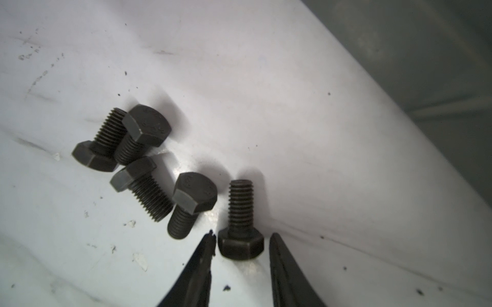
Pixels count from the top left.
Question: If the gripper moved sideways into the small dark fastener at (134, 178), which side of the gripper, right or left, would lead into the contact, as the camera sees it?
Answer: left

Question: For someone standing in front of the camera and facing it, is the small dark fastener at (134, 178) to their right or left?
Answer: right

